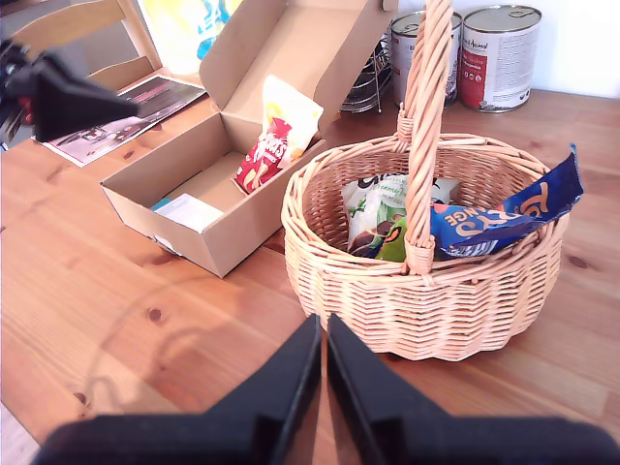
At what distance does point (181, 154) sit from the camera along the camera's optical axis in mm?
612

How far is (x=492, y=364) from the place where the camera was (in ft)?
1.177

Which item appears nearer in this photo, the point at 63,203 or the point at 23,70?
the point at 23,70

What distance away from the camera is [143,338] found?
0.437 meters

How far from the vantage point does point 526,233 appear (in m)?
0.277

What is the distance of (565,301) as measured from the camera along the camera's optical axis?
39.2 cm

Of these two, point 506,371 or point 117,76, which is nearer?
point 506,371

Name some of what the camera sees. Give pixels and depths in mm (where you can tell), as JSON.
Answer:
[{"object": "dark blue bag", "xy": [513, 214]}, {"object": "pale green-white bag", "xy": [383, 207], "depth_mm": 391}, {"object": "white card", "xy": [189, 209], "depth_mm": 581}]

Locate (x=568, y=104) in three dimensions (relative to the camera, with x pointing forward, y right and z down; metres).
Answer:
(0.639, 0.365, -0.190)

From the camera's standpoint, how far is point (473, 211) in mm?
293

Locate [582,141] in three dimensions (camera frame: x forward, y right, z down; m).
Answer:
(0.566, 0.342, -0.120)

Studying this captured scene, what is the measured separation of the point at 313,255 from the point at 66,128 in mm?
239

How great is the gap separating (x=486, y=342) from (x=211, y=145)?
47.7 cm

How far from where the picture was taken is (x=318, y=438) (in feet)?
1.107

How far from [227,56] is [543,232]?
515 millimetres

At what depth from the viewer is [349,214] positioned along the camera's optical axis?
0.411 m

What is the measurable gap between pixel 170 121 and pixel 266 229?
0.424 metres

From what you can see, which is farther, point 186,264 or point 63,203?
point 63,203
